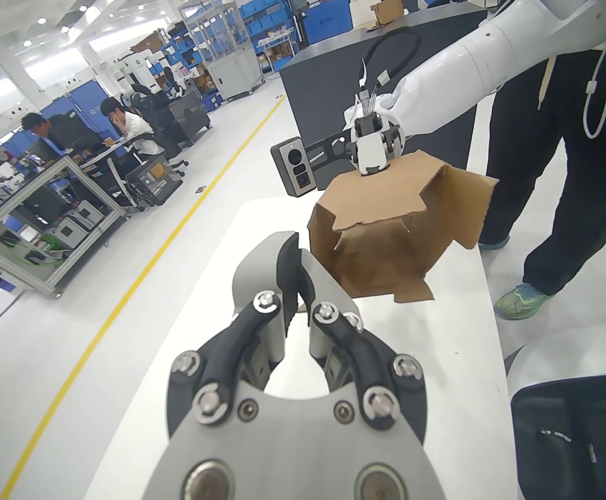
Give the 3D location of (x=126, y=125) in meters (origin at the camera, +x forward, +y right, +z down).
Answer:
(2.452, -1.923, -1.448)

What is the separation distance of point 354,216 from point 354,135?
145 mm

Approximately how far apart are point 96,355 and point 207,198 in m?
1.591

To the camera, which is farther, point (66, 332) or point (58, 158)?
point (58, 158)

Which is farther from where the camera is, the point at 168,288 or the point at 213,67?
the point at 213,67

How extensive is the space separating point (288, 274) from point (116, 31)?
7819 mm

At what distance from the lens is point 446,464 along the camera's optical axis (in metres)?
0.228

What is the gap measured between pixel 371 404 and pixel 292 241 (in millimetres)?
78

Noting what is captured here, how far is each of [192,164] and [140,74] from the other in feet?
5.550

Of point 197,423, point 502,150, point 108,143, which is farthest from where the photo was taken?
point 108,143

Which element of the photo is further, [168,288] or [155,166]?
[155,166]

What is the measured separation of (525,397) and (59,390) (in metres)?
2.353

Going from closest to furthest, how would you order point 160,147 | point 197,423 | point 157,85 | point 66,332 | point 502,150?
point 197,423
point 502,150
point 66,332
point 160,147
point 157,85

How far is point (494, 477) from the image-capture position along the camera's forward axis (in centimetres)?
20.5

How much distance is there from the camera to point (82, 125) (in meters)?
2.116

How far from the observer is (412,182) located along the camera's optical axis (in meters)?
0.131

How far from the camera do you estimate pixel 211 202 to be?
7.311 feet

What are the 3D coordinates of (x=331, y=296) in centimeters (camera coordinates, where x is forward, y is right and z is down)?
(9.8, 1.6, 1.9)

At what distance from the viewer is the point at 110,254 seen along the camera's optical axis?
226.4cm

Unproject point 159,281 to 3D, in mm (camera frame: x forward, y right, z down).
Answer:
(1689, -1033, 225)

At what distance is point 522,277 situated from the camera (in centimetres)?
84.7

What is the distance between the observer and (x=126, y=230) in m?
2.516

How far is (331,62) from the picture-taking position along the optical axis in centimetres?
82.3
